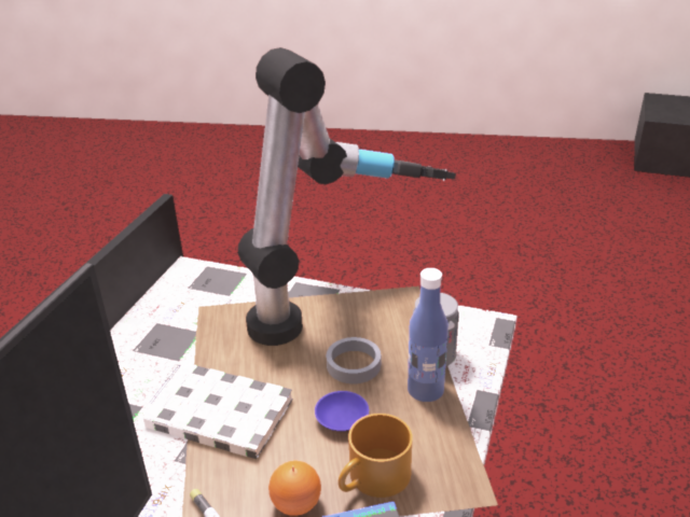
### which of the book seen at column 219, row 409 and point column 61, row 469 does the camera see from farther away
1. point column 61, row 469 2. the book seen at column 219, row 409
2.

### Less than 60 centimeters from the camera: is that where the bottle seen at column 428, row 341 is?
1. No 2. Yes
1.

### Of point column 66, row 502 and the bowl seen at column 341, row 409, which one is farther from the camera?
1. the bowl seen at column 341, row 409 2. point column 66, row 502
1.

